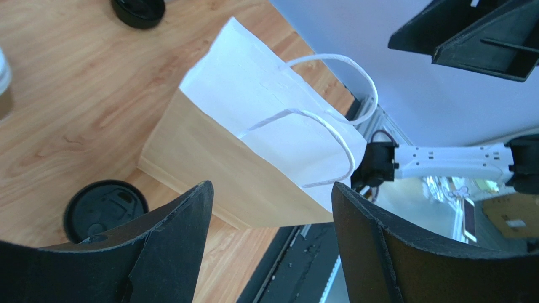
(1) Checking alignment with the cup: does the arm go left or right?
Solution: left
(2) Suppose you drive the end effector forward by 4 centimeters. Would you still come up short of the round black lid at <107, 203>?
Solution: yes
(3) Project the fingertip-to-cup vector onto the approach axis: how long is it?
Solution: 17.0 centimeters
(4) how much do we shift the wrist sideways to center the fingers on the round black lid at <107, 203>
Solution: 19.5 centimeters left
